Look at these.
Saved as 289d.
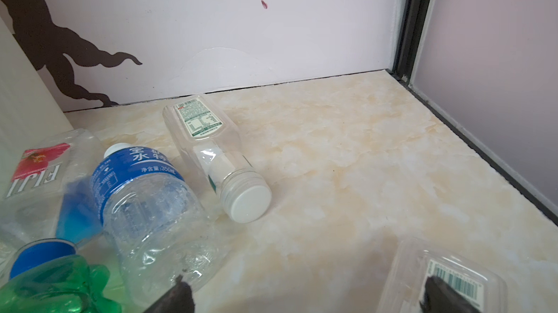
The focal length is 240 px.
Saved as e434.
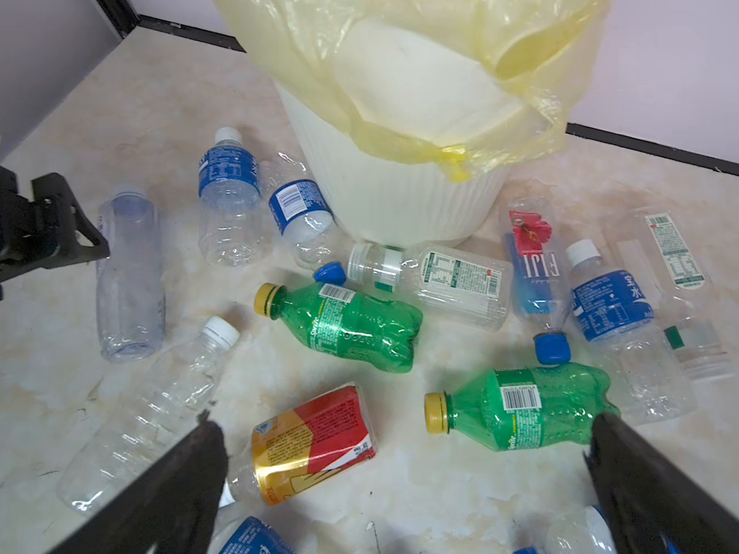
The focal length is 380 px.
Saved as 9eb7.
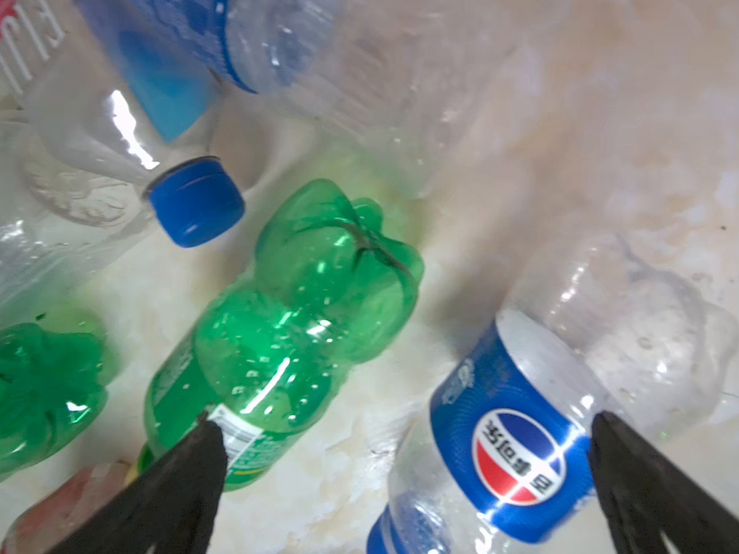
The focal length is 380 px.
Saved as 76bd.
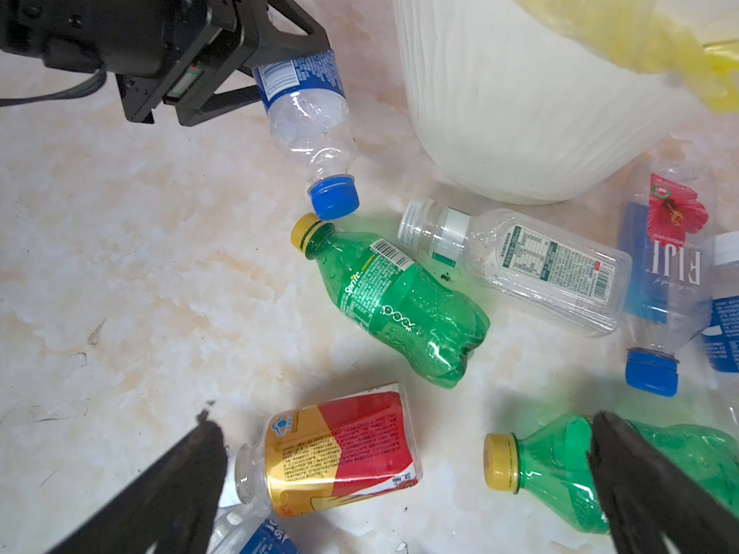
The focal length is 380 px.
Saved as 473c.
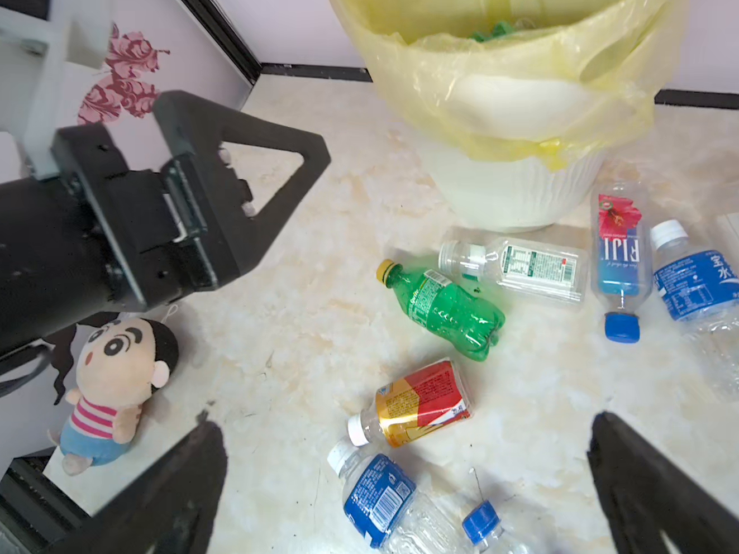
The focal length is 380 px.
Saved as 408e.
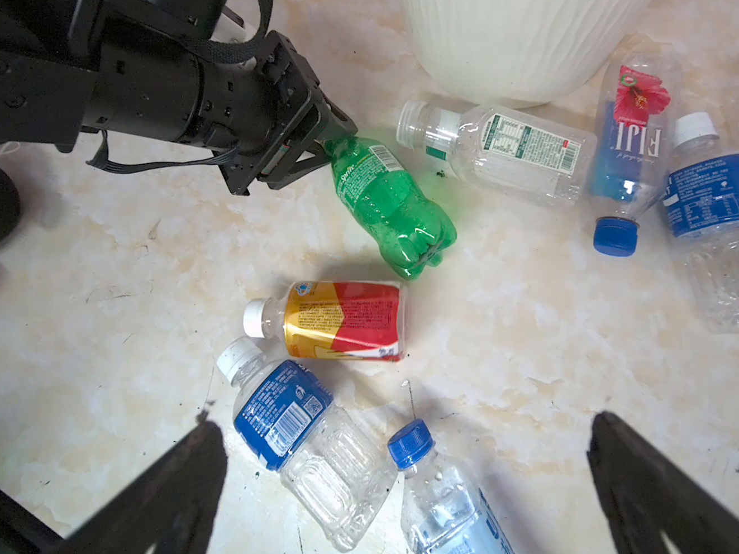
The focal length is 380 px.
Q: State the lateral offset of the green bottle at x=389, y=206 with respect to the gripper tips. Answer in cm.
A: 1.0 centimeters left
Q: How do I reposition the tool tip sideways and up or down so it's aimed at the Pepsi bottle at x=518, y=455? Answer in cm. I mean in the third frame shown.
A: 3.4 centimeters right, then 2.0 centimeters down
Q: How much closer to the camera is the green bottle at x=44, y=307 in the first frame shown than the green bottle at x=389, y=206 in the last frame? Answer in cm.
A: 17.2 centimeters
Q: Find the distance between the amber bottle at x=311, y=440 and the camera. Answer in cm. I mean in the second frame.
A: roughly 29.5 centimeters
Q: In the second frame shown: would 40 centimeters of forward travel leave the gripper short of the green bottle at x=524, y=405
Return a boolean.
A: false
